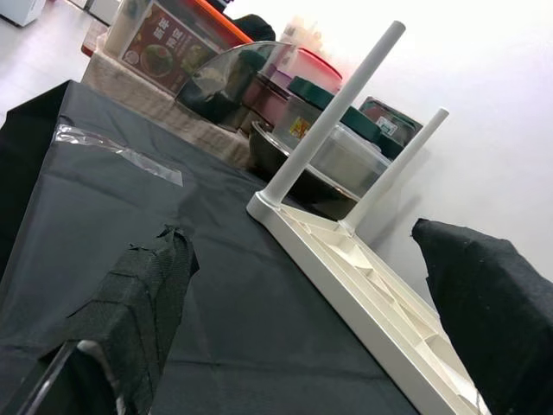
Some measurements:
### Determine the distance from the point at <226, 260> to the point at <143, 65>. Measure in centimeters. Number only.
78.5

### In terms of distance to the camera, which is greater: the point at <111, 33> or the point at <92, 362>?
point at <111, 33>

### Less than 100 centimetres from the camera: is that where the point at <173, 180> is?
Yep.

### In this picture, how far from the camera is the point at <143, 65> in centimeters? Number only.
95.6

### Need depth of the point at <226, 260> from the camera. Measure in centimeters. Number only.
39.7

### In three-dimensional space, how far apart are the point at <92, 362> and the point at <111, 33> in centimeters? Number only.
106.5

### I'd like the distance from the camera to the point at <289, 113>. Measure in centimeters. Number only.
101.7

### How much distance separates the camera from the point at <104, 199> in centimeters? Number only.
33.9

